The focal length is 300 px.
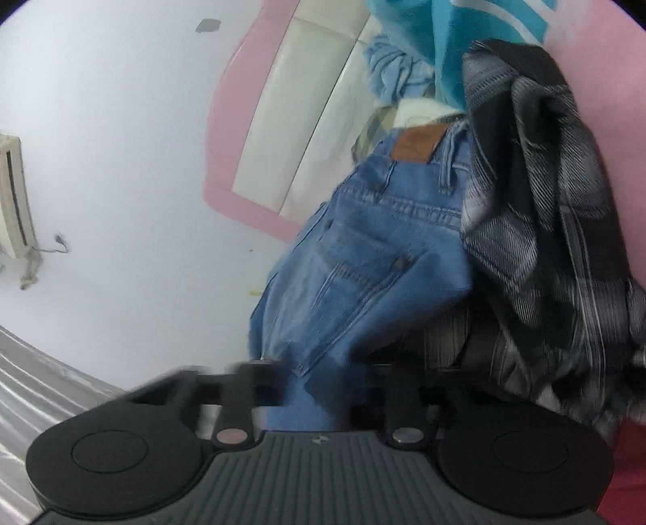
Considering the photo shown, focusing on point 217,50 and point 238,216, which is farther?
point 238,216

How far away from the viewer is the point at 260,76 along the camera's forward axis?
0.717 m

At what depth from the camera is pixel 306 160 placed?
2.886ft

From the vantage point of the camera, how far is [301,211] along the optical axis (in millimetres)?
1011

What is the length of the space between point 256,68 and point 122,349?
1.397 meters

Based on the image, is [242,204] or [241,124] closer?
[241,124]

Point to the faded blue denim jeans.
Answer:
[363, 250]

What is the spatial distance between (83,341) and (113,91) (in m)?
1.223

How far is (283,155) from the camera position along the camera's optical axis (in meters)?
0.884

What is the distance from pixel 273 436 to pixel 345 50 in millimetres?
856

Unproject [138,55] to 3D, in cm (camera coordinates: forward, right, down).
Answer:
(69.6, -64.5, -79.5)

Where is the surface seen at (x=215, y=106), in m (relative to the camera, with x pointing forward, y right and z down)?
(0.803, -0.331, -0.550)

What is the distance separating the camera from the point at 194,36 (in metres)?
0.668

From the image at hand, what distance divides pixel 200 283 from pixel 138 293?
0.345 m

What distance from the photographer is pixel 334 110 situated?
29.56 inches

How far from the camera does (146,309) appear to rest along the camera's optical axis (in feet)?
4.185

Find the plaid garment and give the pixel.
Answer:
(556, 225)

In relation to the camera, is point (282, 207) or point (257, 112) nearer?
point (257, 112)

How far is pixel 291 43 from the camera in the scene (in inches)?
25.02
